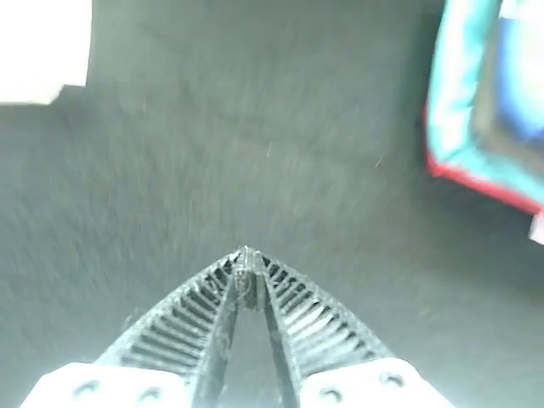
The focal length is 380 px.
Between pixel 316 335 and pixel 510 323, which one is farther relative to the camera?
pixel 510 323

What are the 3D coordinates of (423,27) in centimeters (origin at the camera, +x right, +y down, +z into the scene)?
(11.1, -12.4, 27.9)

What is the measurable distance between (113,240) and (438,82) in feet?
0.680

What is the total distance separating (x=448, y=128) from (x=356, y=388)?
0.183m

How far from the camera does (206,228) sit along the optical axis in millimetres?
211

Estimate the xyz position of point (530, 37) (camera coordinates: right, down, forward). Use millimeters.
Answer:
(138, -85, 202)

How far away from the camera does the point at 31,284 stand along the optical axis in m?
0.189

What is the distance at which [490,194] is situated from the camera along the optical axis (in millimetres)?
246

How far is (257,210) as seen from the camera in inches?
8.61

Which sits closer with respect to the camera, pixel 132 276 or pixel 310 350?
pixel 310 350

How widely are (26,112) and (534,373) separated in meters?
0.320

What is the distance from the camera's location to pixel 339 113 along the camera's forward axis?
24.7cm

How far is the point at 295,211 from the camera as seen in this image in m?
0.223

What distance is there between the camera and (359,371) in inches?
3.05

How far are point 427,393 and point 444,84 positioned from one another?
0.666ft

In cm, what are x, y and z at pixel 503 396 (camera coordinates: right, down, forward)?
(13.0, 10.9, 21.2)

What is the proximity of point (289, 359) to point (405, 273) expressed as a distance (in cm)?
15.8

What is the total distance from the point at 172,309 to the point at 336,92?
0.194 meters

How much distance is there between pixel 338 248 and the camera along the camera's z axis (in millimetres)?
221

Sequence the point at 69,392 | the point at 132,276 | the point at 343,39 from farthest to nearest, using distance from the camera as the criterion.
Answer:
the point at 343,39 → the point at 132,276 → the point at 69,392

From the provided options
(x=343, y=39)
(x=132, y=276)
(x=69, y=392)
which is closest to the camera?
(x=69, y=392)

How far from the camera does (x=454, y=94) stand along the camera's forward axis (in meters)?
0.224

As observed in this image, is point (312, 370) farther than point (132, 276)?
No
